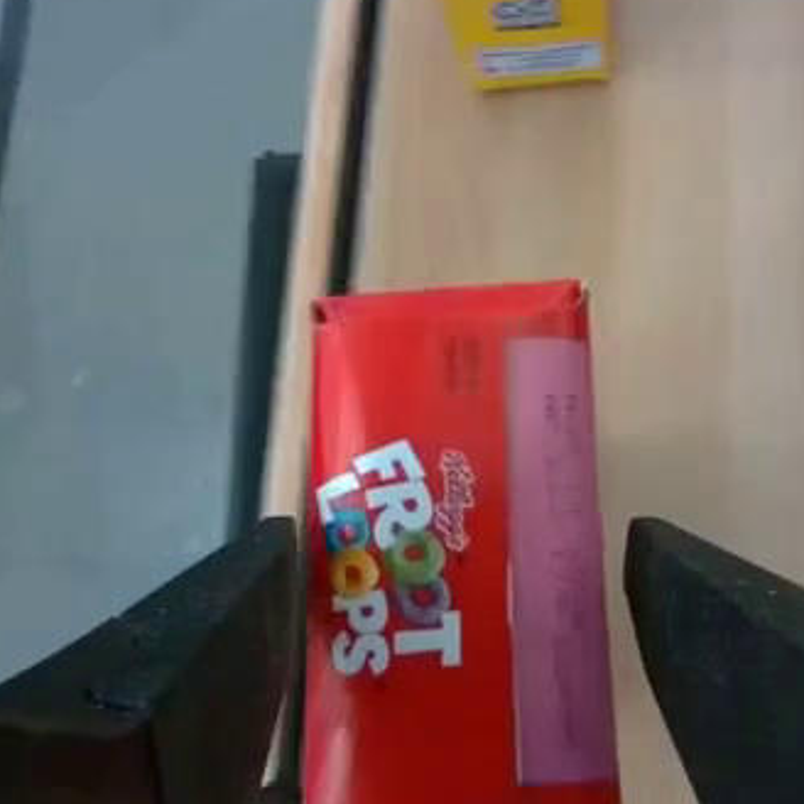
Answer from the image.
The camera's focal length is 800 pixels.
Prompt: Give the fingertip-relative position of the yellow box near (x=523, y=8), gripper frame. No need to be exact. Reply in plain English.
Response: 2 centimeters to the right, 8 centimeters up and 14 centimeters forward in the hand's frame.

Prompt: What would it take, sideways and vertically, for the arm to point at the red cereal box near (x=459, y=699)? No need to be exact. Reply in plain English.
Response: 0 centimeters to the left and 1 centimeter down in the end effector's frame.

